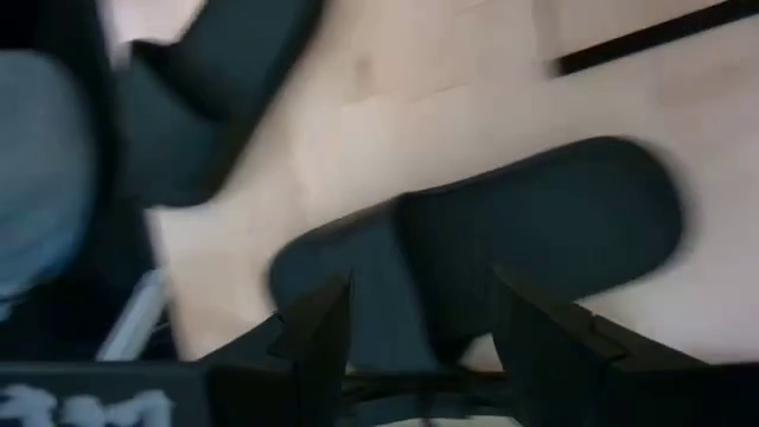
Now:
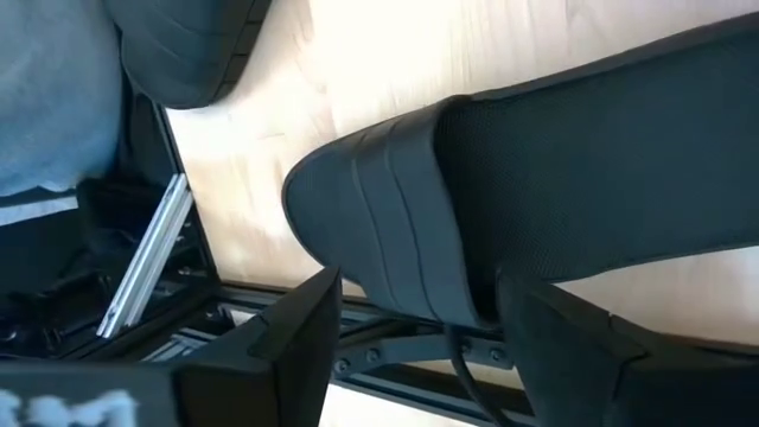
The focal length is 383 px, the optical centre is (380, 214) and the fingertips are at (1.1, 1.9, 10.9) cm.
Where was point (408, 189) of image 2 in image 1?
[373, 263]
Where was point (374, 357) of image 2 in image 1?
[351, 421]
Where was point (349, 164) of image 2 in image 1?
[324, 247]
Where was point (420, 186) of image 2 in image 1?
[382, 260]
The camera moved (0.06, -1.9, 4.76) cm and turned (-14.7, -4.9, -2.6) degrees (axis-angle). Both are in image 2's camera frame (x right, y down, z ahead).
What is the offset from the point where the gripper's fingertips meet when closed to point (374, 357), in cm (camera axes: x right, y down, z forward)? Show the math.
Match in image 1: (351, 421)
Lens distortion: small
With the camera's turn undone = (351, 421) rotated by (14.7, 4.9, 2.6) degrees = (379, 306)
Shift in y = 306 - 357 = -51 px
Pixels from centre = 306 - 214 = 92 px
Depth = (focal length * move down - pixels from centre * move ahead) / shift = (383 * (-1.9) - 92 * 4.76) / (-51) = (-727.7 - 437.92) / (-51) = -1165.62 / (-51) = 22.9 cm
Right of the camera = (x - centre x) * depth / focal length = (374 - 380) * 22.9 / 383 = -0.4 cm
Down from the camera = (y - centre y) * depth / focal length = (357 - 214) * 22.9 / 383 = 8.6 cm
Offset = (right, down, depth) - fingertips = (-0.4, 8.6, 22.9) - (1.1, 1.9, 10.9) = (-1.5, 6.7, 12.0) cm
Between the fingers? no
